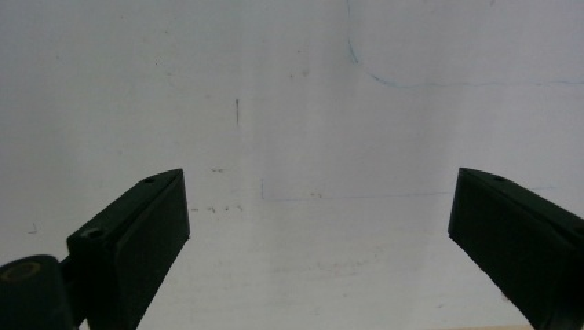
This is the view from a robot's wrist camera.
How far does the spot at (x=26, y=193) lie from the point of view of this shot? Looks like 18.4 centimetres.
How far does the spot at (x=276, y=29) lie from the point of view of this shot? Looks like 16.3 centimetres.
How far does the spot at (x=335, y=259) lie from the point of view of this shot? Looks like 21.4 centimetres.
